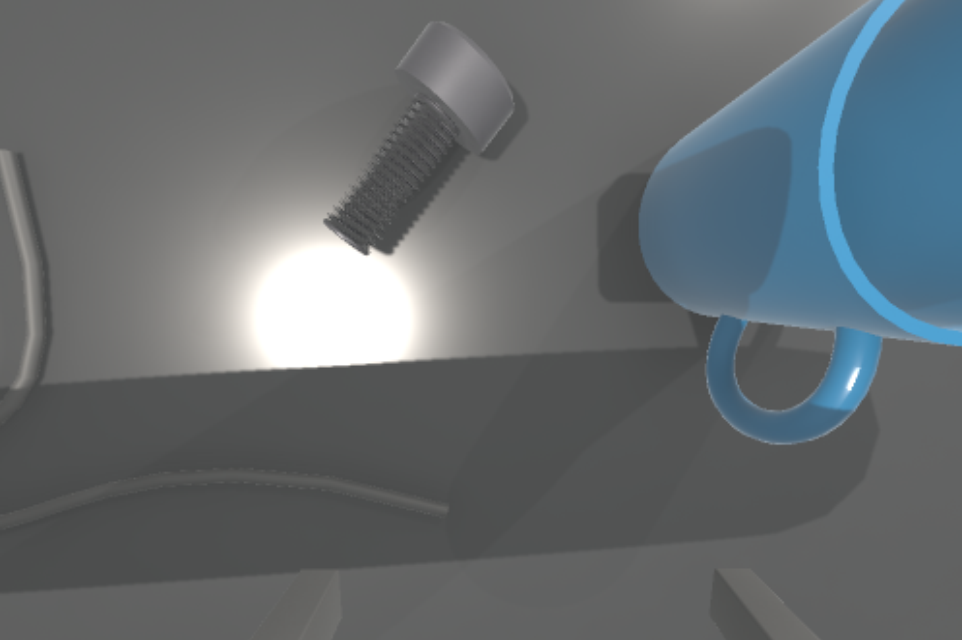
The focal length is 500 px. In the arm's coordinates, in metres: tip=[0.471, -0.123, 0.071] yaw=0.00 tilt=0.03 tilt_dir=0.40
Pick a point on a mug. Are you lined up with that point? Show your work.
Mug: at (899, 182)
Where the gripper would land: (506, 465)
Offset right in the image ≈ 0.126 m
Offset up in the image ≈ 0.114 m
Image right, in the arm's axes = (cos(yaw), sin(yaw)) = (cos(0.00), sin(0.00)) = (1.000, 0.000)
Image up, in the arm's axes = (-sin(yaw), cos(yaw)) = (0.000, 1.000)
Move = offset right · image right + offset up · image up = 0.126 · (1.000, 0.000) + 0.114 · (0.000, 1.000) = (0.126, 0.114) m
Goal = tip + move = (0.471, -0.123) + (0.126, 0.114) = (0.597, -0.009) m
Distance to move = √(0.126² + 0.114²) = 0.170 m
Lined up (within 0.02 m)? 0.170 ≥ 0.02, so no
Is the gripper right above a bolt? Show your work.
Bolt: at (436, 116)
Where the gripper would land: (506, 465)
Offset right in the image ≈ -0.027 m
Offset up in the image ≈ 0.133 m
Image right, in the arm's axes = (cos(yaw), sin(yaw)) = (cos(0.00), sin(0.00)) = (1.000, 0.000)
Image up, in the arm's axes = (-sin(yaw), cos(yaw)) = (0.000, 1.000)
Move = offset right · image right + offset up · image up = -0.027 · (1.000, 0.000) + 0.133 · (0.000, 1.000) = (-0.027, 0.133) m
Goal = tip + move = (0.471, -0.123) + (-0.027, 0.133) = (0.444, 0.010) m
Distance to move = √((-0.027)² + 0.133²) = 0.136 m
Lined up (within 0.02 m)? 0.136 ≥ 0.02, so no
